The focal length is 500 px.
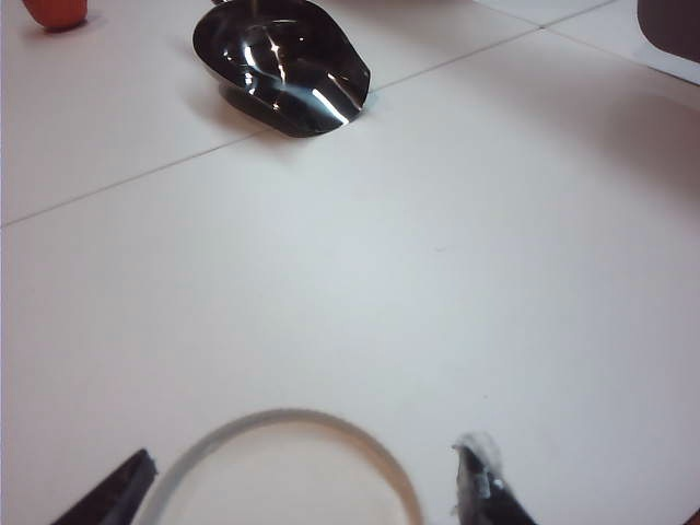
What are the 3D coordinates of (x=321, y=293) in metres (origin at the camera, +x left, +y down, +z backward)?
(0.019, 0.018, -0.272)

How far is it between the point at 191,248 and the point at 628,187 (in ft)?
0.898

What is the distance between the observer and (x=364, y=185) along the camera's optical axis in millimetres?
339

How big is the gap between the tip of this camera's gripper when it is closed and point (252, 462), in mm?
125

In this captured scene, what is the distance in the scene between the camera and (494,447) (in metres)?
0.202

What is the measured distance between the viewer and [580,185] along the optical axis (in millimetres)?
318

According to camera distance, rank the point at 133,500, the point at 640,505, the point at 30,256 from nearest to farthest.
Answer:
the point at 133,500, the point at 640,505, the point at 30,256

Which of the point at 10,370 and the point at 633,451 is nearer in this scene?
the point at 633,451

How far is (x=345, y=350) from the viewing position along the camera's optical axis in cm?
24.3

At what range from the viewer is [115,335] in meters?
0.263

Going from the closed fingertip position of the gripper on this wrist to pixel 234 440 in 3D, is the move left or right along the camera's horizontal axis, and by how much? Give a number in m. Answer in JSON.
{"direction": "left", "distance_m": 0.043}

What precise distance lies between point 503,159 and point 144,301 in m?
0.249

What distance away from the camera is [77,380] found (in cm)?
24.5

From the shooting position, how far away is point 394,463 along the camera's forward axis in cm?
20.1

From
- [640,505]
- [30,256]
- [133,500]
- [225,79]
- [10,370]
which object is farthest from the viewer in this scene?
[225,79]

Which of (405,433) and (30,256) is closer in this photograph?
(405,433)

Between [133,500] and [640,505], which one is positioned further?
[640,505]

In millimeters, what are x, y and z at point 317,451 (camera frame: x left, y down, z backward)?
(16, 79, -208)

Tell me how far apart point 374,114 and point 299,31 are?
11.9 centimetres

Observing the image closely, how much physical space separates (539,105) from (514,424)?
0.278 m

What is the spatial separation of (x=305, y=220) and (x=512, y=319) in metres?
0.142

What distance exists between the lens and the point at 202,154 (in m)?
0.387

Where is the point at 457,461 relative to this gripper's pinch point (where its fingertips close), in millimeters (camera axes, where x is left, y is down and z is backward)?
(-50, 43, -104)

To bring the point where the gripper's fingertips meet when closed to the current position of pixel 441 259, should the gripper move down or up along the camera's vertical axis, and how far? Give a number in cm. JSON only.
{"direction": "up", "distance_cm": 3.8}

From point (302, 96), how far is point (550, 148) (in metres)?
0.191

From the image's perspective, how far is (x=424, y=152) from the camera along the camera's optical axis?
1.184ft

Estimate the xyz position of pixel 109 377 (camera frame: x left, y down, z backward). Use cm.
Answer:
(12.0, 5.7, -24.4)
